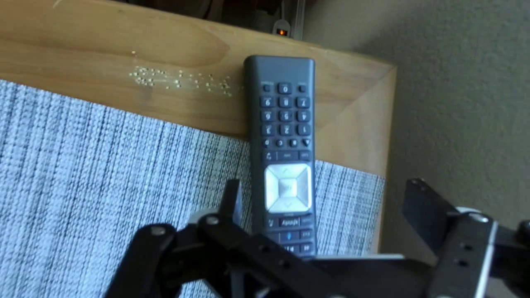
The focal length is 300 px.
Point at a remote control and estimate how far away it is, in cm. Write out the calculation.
Position in the image: (278, 75)
Endpoints: (250, 157), (313, 156)
Apparent size = sqrt((313 - 250)**2 + (157 - 156)**2) = 63 px
Actual size ~ 4.7 cm
Distance = focal length * actual size / apparent size = 300 * 4.7 / 63 = 22.4 cm
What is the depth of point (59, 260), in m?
0.21
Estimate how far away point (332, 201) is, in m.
0.26
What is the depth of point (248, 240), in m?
0.10
